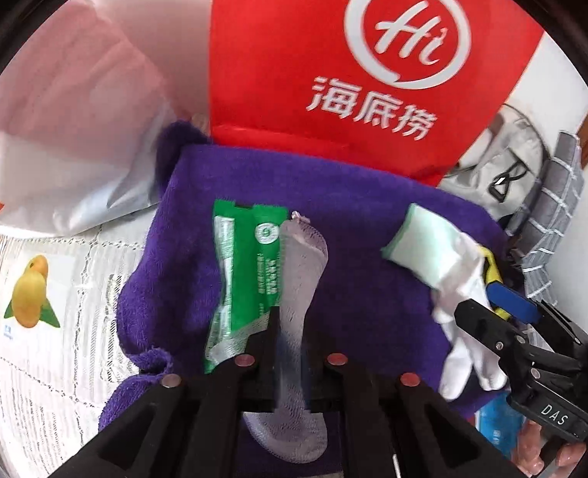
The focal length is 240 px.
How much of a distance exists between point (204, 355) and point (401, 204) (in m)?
0.197

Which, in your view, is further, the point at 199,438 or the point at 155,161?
the point at 155,161

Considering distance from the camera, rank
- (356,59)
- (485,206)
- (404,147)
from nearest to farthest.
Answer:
(356,59)
(404,147)
(485,206)

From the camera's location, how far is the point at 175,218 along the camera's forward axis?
0.433 ft

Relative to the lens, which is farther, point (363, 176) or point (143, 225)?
point (363, 176)

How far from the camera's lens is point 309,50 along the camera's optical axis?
0.103 meters

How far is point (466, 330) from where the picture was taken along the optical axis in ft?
0.361

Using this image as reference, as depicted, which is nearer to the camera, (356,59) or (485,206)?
(356,59)

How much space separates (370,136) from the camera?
16.1 centimetres

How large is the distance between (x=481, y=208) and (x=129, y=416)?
338mm

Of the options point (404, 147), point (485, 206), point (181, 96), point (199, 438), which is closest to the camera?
point (199, 438)

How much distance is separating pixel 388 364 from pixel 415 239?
0.340ft

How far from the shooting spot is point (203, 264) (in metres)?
0.141

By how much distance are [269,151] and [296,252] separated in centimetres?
9.0

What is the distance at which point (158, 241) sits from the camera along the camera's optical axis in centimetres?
11.9

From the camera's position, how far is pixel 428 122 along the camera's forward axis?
5.62 inches

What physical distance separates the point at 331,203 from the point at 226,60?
0.430 ft

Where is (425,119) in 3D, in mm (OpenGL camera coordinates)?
(99, 91, -141)

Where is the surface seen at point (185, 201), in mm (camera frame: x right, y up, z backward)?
(-70, 25, -141)

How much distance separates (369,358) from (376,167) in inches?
5.99

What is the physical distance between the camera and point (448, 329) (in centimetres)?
16.1

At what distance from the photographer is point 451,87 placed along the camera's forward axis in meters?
0.113

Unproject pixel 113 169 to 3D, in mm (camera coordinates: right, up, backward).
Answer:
(-113, 46, -112)
